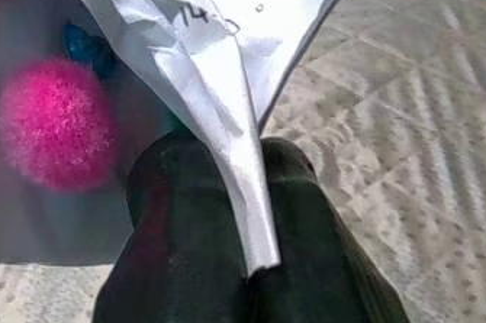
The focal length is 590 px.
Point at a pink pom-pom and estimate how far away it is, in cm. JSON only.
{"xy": [57, 122], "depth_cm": 10.6}
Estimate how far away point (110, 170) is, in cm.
10.8
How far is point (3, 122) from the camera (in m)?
0.115
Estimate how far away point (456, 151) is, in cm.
58.6
